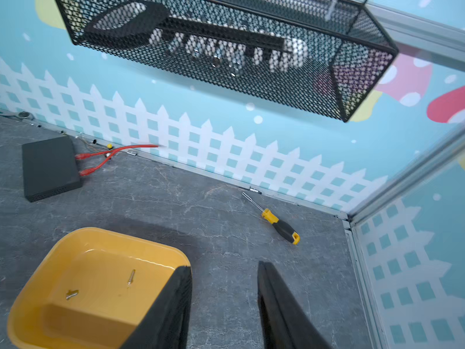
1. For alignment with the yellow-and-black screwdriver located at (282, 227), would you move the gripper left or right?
right
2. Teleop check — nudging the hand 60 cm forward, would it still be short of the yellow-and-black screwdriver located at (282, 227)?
no
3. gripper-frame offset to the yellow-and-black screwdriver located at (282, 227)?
right 14.6 cm; down 26.5 cm; forward 33.0 cm
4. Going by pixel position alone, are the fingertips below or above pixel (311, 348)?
above
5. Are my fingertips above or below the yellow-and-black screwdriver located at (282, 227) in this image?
below
